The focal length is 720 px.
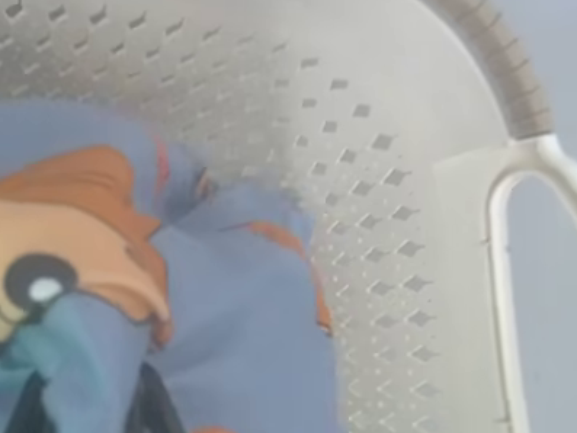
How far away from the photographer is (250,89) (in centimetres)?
23.2

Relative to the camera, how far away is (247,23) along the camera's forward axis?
0.686 feet

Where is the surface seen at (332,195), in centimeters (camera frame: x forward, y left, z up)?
(24.5, -1.3, 0.6)

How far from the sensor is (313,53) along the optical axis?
0.22 metres

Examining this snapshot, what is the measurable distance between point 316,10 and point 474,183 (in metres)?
0.07

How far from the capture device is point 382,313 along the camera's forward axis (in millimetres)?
241

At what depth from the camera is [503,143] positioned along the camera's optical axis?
0.710ft

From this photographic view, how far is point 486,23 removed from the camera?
0.21 m

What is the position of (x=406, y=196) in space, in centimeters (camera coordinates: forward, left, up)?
(23.3, -3.4, 0.5)

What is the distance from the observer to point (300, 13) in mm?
209

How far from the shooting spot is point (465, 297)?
0.23 meters

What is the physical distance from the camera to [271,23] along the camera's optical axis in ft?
0.69

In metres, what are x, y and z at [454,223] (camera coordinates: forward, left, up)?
(0.226, -0.046, -0.003)
